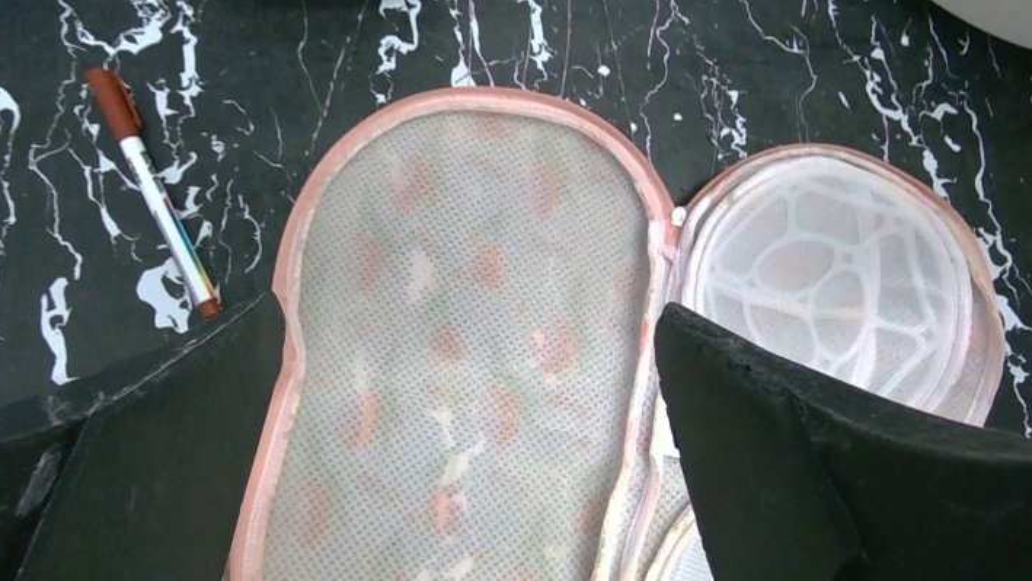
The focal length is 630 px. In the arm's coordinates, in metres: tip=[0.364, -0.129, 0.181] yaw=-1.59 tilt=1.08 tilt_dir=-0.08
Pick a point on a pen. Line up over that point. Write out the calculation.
Pen: at (109, 89)
Where the gripper would land: (435, 343)
Gap right in the image ≈ -0.166 m
Gap up in the image ≈ 0.125 m
Image right, in the arm's axes = (cos(yaw), sin(yaw)) = (cos(-1.59), sin(-1.59)) = (-0.019, -1.000)
Image up, in the arm's axes = (-sin(yaw), cos(yaw)) = (1.000, -0.019)
Move = gap right * image right + gap up * image up = -0.166 * (-0.019, -1.000) + 0.125 * (1.000, -0.019) = (0.128, 0.164) m
Target = tip + move = (0.364, -0.129) + (0.128, 0.164) = (0.492, 0.035) m
Length of the move = sqrt(0.128^2 + 0.164^2) = 0.208 m
Lined up before the move (within 0.02 m)? 0.208 >= 0.02, so no
